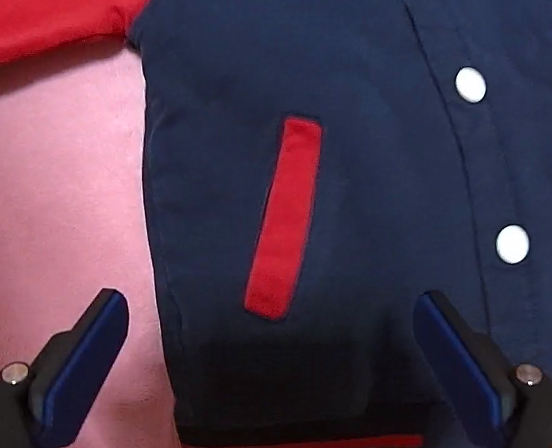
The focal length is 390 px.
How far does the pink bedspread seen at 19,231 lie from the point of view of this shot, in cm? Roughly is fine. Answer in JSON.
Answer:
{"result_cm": 18}
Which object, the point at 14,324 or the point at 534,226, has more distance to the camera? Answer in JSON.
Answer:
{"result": "point at 14,324"}
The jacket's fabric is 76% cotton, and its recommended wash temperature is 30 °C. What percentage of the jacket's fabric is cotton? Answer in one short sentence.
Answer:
The jacket's fabric is 76% cotton.
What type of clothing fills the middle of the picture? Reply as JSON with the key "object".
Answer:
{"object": "jacket"}
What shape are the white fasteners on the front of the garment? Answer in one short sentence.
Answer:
The white fasteners are round.
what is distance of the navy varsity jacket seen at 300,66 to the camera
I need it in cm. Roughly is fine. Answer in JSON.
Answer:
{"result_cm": 17}
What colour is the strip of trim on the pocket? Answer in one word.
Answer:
Red
